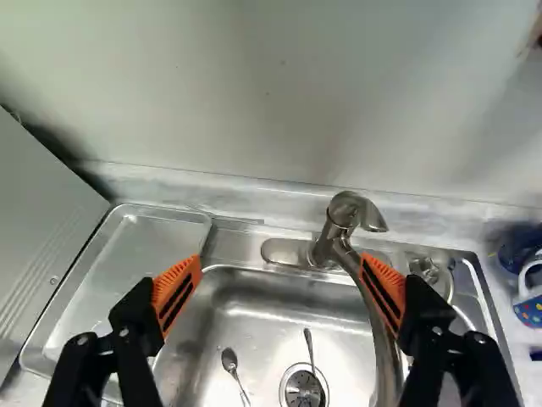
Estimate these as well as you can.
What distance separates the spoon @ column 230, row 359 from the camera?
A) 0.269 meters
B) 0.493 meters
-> B
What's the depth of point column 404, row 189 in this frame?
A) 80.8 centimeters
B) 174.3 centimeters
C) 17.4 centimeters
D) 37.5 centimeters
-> D
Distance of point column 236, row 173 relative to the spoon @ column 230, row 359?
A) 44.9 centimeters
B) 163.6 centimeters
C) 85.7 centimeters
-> A
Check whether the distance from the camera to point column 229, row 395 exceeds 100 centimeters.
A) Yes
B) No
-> B
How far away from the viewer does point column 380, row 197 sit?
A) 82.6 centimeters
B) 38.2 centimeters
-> B
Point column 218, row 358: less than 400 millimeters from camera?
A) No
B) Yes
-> A
